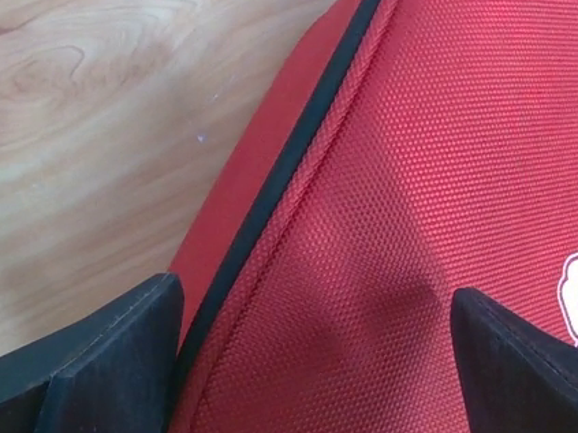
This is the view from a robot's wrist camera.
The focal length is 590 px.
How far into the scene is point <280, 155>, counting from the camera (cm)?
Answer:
15.2
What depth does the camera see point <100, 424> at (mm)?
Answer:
96
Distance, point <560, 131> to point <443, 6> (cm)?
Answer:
5.5
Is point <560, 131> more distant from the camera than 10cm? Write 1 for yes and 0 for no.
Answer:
1
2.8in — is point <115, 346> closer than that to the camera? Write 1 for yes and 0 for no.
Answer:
0
